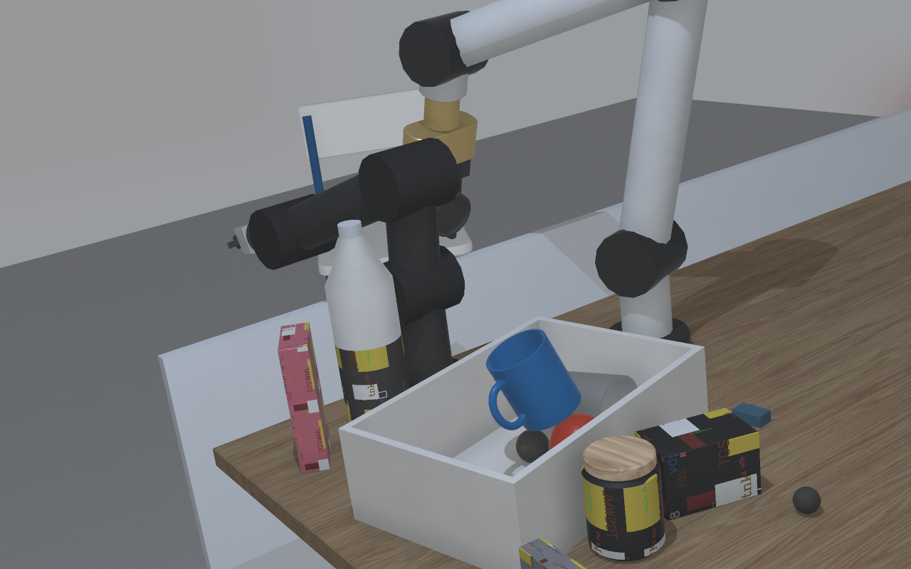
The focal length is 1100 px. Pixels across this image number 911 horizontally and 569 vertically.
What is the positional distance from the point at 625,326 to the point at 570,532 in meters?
0.51

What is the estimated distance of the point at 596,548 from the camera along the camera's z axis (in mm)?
1167

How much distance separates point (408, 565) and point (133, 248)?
4399 millimetres

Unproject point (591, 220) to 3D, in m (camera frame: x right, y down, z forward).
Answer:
(0.246, -0.115, 1.996)

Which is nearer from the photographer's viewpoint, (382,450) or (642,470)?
(642,470)

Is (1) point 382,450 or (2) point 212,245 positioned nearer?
(1) point 382,450

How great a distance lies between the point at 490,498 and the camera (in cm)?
113.1

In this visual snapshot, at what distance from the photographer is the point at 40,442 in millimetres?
3313

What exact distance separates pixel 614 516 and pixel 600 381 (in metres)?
0.26

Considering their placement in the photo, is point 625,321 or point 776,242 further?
point 776,242

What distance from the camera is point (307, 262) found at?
15.521 feet

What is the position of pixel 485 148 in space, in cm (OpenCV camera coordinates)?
(17.7, -79.9, 645.1)

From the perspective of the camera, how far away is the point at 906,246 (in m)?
1.96

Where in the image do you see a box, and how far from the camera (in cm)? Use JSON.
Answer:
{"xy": [705, 461], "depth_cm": 121.2}

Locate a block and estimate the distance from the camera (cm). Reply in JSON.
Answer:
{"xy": [752, 415], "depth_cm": 139.6}

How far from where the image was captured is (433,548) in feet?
4.01

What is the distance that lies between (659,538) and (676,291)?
2.593 ft

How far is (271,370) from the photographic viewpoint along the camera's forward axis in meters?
1.69

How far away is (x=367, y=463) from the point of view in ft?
4.12
